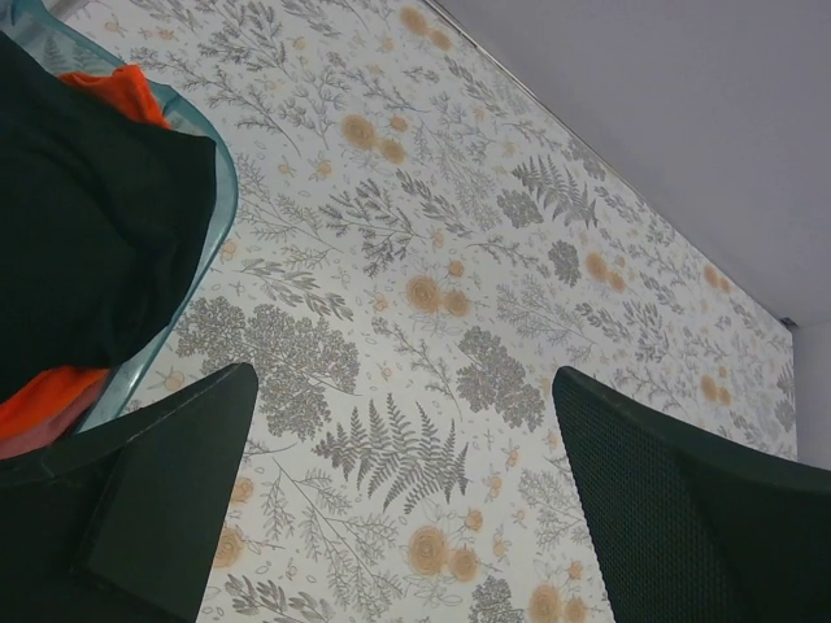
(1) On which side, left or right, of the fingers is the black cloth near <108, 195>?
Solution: left
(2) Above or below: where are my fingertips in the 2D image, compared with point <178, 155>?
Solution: below
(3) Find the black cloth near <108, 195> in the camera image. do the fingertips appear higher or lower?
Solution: lower
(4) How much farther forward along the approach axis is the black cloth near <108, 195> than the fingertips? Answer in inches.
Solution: 6.1 inches
